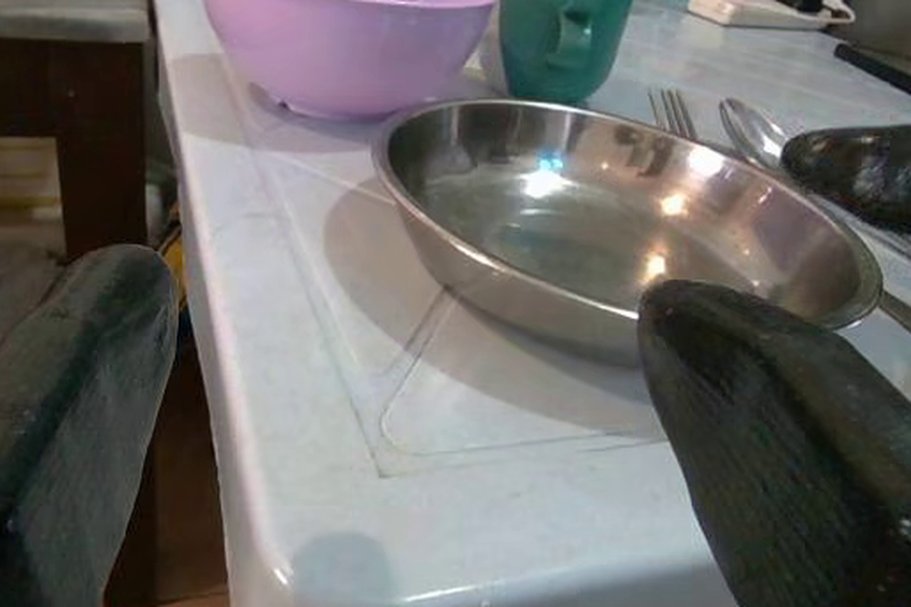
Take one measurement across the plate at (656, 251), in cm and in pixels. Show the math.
Real size ≈ 13.9 cm
Edge pixels: (378, 168), (866, 315)
Apparent size = √((866 − 378)² + (315 − 168)²) = 510 px
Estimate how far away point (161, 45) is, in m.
0.427
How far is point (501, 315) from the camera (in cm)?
20.4
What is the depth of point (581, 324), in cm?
18.4
